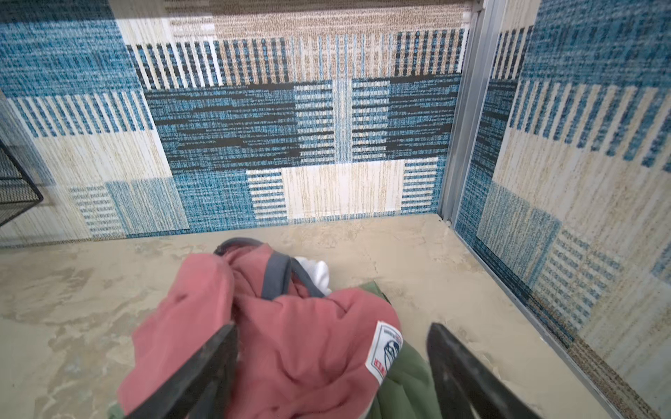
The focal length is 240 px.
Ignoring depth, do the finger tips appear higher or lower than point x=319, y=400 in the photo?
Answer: The finger tips are higher in the photo.
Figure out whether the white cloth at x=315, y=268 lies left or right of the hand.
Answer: The answer is left.
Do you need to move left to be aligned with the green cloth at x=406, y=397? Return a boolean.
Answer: False
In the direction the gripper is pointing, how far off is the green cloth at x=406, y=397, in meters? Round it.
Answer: Looks like 0.04 meters.
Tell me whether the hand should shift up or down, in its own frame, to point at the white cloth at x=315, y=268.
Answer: In the gripper frame, the vertical direction toward the white cloth at x=315, y=268 is down.
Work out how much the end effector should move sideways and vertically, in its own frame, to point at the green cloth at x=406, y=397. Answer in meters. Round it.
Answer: Move the gripper 0.06 meters right and 0.11 meters down.
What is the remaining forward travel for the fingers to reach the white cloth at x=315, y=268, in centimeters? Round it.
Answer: Still 15 centimeters.
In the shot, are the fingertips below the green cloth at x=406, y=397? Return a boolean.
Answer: False.
